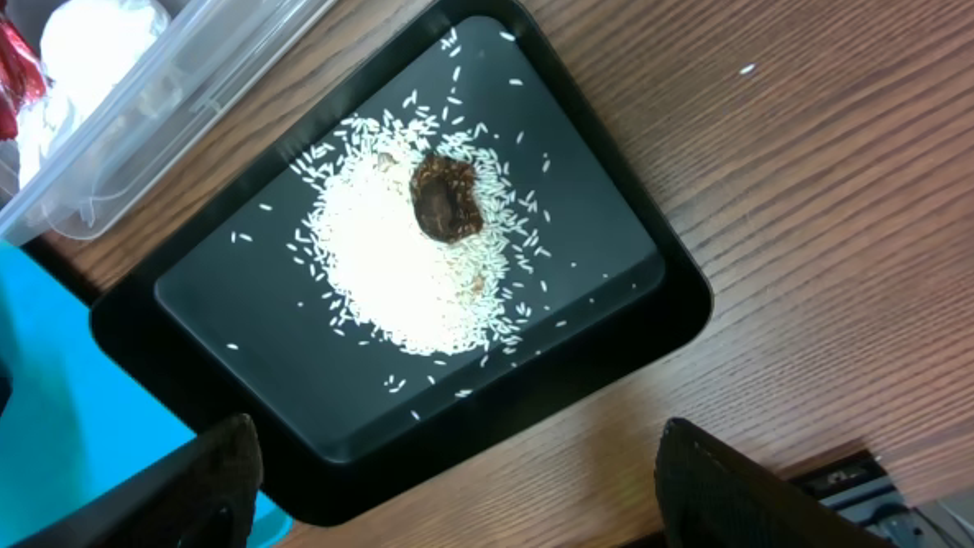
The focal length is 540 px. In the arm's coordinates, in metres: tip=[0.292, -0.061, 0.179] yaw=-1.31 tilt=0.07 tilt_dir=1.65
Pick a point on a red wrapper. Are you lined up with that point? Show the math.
Red wrapper: at (5, 82)
Going straight down, the gripper lands at: (481, 171)
Offset right in the picture ≈ -0.212 m
Offset up in the picture ≈ 0.044 m
Picture right, in the arm's axes = (cos(yaw), sin(yaw)) = (cos(-1.31), sin(-1.31)) = (0.258, -0.966)
Picture up, in the arm's axes = (-sin(yaw), cos(yaw)) = (0.966, 0.258)
Move = offset right × picture right + offset up × picture up = -0.212 × (0.258, -0.966) + 0.044 × (0.966, 0.258) = (-0.012, 0.216) m
Goal = tip + move = (0.292, -0.061) + (-0.012, 0.216) = (0.280, 0.155) m
Length of the move = √((-0.012)² + 0.216²) = 0.216 m
Lined up (within 0.02 m)? 0.216 ≥ 0.02, so no
